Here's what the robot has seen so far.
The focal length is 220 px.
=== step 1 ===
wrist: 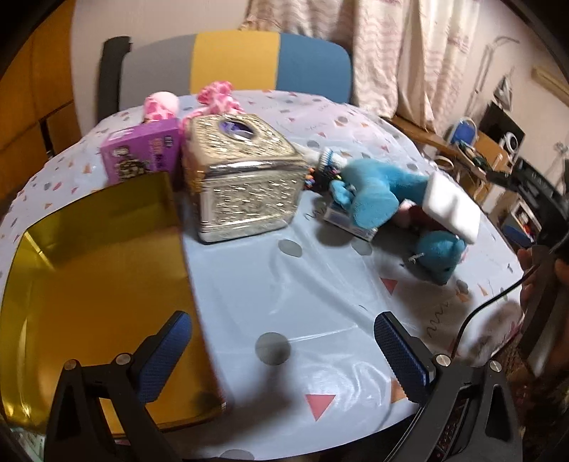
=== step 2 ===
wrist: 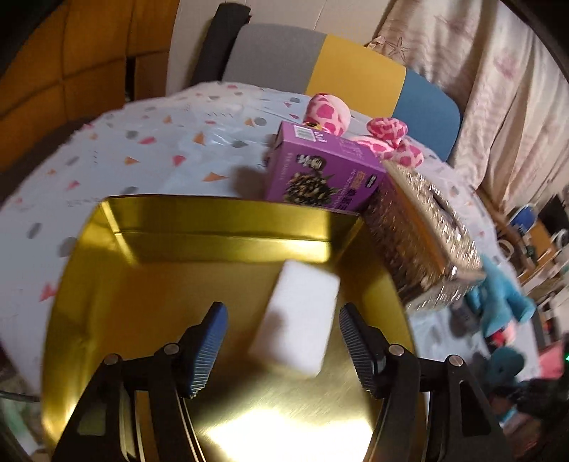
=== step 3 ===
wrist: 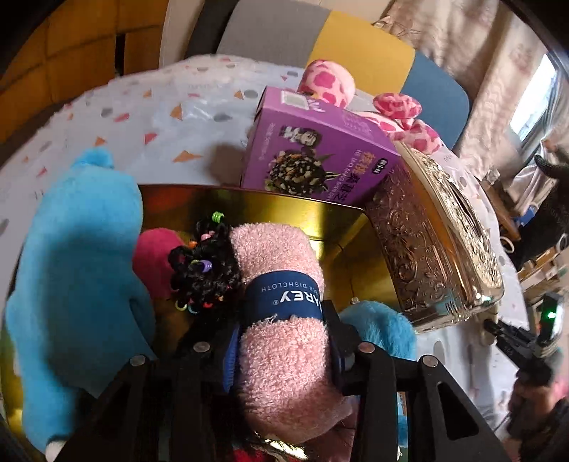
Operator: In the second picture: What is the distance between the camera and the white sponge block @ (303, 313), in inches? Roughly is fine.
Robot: The white sponge block @ (303, 313) sits about 7 inches away.
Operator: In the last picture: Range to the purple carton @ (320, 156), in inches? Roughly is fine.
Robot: Somewhere near 6 inches.
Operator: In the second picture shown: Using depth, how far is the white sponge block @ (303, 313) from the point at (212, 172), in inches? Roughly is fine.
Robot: Close to 9 inches.
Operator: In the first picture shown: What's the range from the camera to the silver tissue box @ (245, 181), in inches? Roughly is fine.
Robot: Maybe 8 inches.
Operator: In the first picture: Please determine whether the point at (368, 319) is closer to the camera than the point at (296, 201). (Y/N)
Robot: Y
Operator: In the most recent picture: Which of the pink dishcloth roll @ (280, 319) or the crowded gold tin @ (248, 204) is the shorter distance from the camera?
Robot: The pink dishcloth roll, I think.
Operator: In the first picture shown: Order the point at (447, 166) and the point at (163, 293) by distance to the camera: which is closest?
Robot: The point at (163, 293) is the nearer one.
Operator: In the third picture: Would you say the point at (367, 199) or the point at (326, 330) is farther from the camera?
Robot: That's the point at (367, 199).
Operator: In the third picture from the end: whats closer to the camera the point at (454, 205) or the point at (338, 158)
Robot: The point at (454, 205) is the nearer one.
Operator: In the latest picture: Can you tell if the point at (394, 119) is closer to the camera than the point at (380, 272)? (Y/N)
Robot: N
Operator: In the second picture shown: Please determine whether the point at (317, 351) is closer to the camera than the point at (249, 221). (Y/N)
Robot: Y
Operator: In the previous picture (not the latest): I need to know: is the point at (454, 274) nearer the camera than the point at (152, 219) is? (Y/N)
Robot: Y
